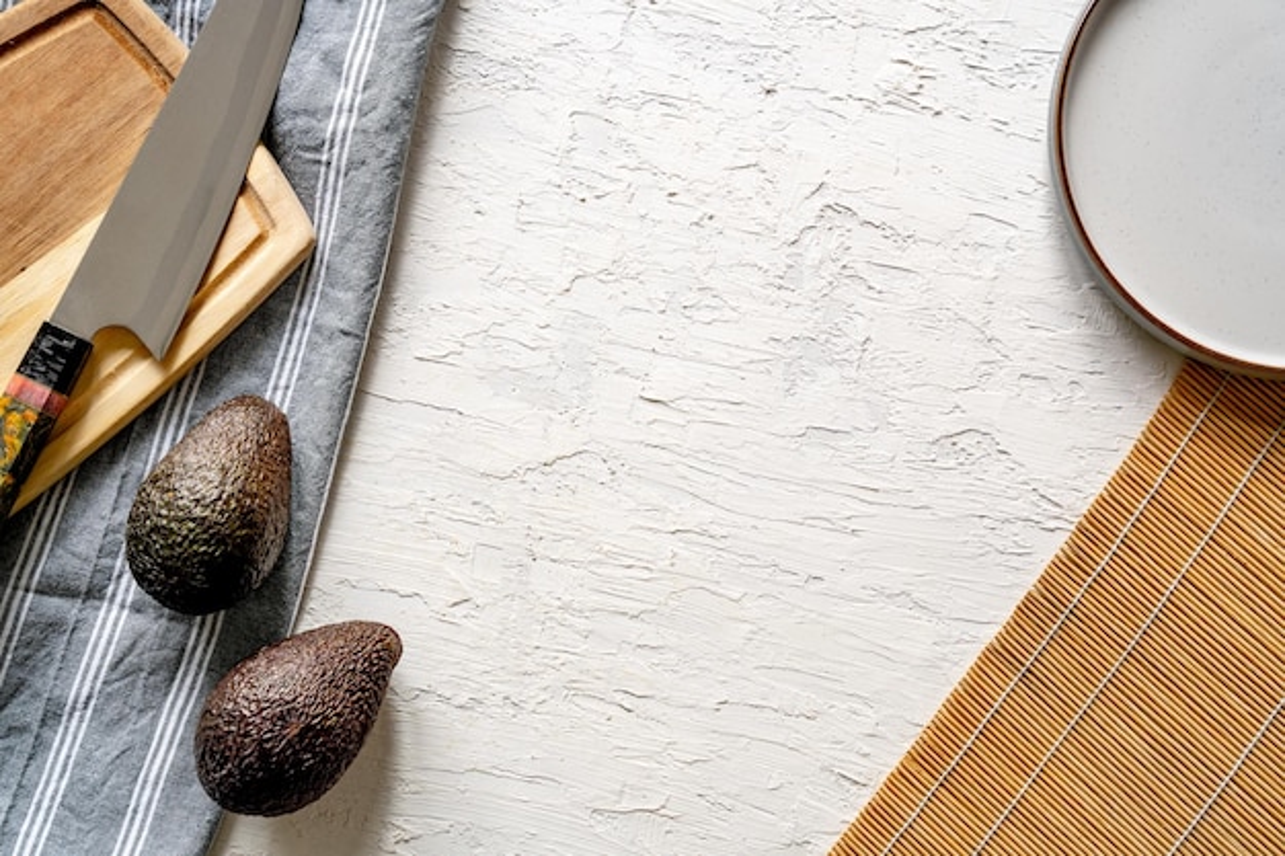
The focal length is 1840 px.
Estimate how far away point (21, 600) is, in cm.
83.7
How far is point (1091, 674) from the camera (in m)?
0.848
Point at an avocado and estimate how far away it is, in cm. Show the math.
Position in the image: (214, 510)
Edge pixels: (167, 606), (267, 401)
Apparent size = √((267 - 167)² + (606 - 401)²) = 228 px
Real size ≈ 9.8 cm
Depth = focal length · real size / apparent size = 1840 · 9.8 / 228 = 79.1 cm
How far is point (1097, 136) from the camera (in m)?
0.845
